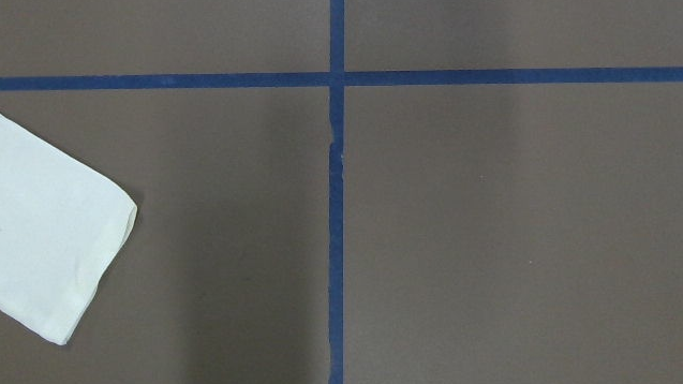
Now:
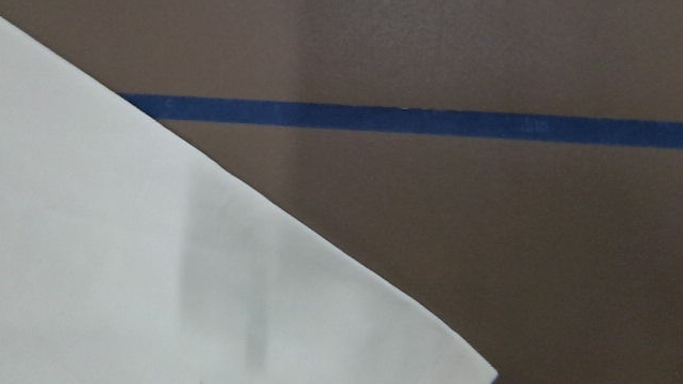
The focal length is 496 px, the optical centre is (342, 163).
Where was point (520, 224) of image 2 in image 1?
[162, 133]
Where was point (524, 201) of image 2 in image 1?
[163, 121]
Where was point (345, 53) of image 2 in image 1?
[66, 48]
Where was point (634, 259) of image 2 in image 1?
[214, 146]
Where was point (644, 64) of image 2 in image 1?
[219, 44]
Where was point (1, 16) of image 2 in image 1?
out of view
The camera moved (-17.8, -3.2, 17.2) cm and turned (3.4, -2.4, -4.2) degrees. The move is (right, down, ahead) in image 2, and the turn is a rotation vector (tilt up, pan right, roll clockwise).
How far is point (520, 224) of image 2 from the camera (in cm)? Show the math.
In image 1: (162, 133)
Lens distortion: small
Without the rotation = (162, 133) rotated by (-3.4, 2.4, 4.2) degrees = (187, 151)
Shift in x = 187 − 520 = -333 px
Pixels from centre = 187 − 342 = -155 px
Depth = (focal length × move right − pixels from centre × move ahead) / shift = (496 × (-17.8) − (-155) × 17.2) / (-333) = (-8828.8 − (-2666)) / (-333) = -6162.8 / (-333) = 18.5 cm
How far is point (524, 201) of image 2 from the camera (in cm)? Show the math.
In image 1: (163, 121)
Lens distortion: small
Without the rotation = (163, 121) rotated by (-3.4, 2.4, 4.2) degrees = (189, 139)
Shift in x = 189 − 524 = -335 px
Pixels from centre = 189 − 342 = -153 px
Depth = (focal length × move right − pixels from centre × move ahead) / shift = (496 × (-17.8) − (-153) × 17.2) / (-335) = (-8828.8 − (-2631.6)) / (-335) = -6197.2 / (-335) = 18.5 cm
